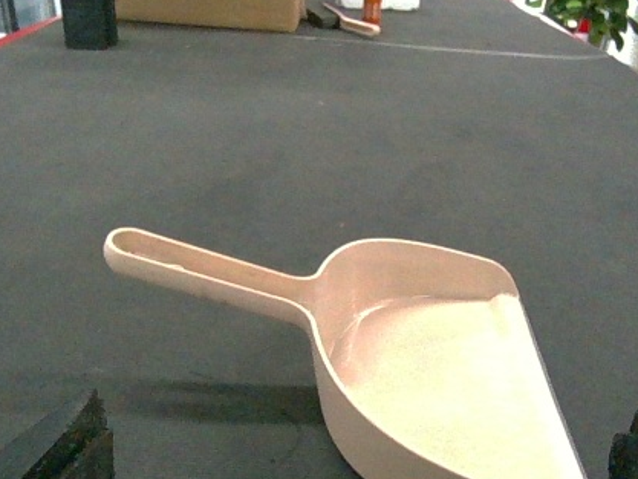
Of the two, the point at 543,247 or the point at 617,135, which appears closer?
the point at 543,247

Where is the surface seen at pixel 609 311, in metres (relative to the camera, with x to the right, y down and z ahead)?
(0.221, 0.055, 0.465)

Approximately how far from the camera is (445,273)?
0.47 meters

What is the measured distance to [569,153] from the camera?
777 millimetres

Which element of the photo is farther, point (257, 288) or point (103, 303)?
point (103, 303)

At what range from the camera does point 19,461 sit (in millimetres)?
79

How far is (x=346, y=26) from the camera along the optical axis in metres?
1.49

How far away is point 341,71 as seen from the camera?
3.722 feet

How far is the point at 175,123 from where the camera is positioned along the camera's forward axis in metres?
0.86

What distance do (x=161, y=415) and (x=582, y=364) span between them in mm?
275

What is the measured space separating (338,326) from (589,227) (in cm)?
31.7

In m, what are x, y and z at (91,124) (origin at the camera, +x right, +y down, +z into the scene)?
(-0.316, -0.159, 0.859)

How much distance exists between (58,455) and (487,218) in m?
0.57

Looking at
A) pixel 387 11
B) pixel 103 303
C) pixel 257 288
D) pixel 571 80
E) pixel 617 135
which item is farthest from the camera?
pixel 387 11

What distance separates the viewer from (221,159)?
2.435ft

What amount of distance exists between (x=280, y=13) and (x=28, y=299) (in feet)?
3.66

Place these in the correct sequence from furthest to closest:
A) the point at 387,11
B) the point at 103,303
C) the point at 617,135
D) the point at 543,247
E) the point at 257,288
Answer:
the point at 387,11 → the point at 617,135 → the point at 543,247 → the point at 103,303 → the point at 257,288

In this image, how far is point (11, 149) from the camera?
0.76 meters

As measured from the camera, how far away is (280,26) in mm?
1438

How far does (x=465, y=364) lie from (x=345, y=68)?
858 millimetres

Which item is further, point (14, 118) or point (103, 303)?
point (14, 118)

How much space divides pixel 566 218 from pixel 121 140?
1.799 ft

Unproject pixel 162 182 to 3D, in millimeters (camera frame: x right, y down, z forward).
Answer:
(-170, -62, 675)
